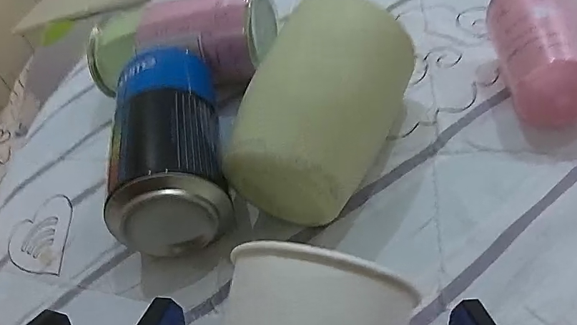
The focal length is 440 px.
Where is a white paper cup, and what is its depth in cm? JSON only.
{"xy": [316, 323], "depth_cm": 12.6}
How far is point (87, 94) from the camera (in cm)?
34.6
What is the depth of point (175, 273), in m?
0.219
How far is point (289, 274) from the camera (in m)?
0.131
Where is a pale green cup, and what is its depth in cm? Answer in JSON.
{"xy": [320, 104], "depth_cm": 18.6}
